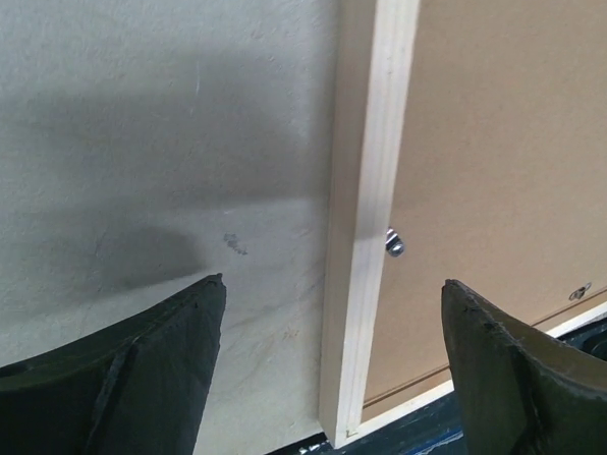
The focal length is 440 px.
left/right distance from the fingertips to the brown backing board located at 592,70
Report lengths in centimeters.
Right 11.9 centimeters
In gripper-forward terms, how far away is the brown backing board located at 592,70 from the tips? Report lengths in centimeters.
10.6 centimeters
